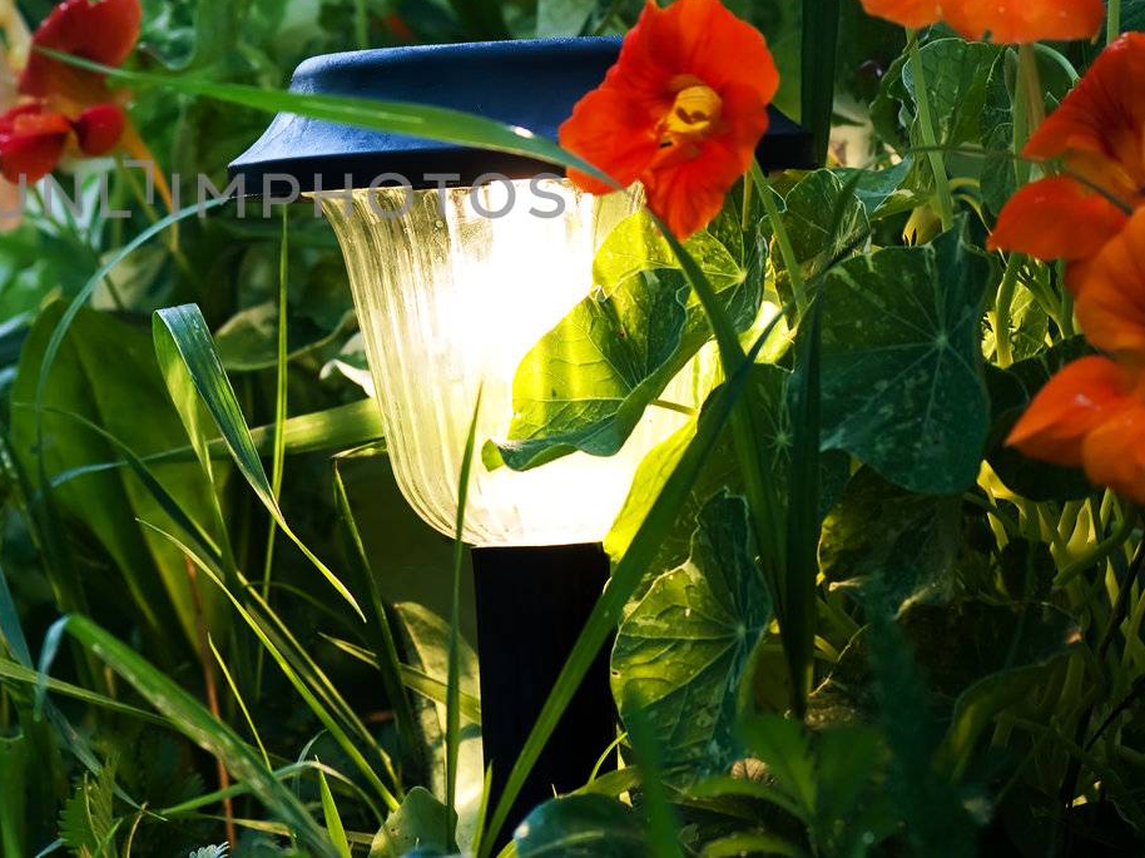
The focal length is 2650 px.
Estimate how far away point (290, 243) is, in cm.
70.4
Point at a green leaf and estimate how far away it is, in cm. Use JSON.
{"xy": [698, 643], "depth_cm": 53.4}
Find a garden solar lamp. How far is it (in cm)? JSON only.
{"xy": [471, 337], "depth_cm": 57.1}
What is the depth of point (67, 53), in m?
0.66
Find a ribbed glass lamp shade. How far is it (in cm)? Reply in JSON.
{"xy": [475, 343], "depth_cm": 57.1}
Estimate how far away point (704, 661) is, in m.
0.53
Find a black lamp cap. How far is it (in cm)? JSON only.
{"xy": [451, 85], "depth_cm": 54.9}
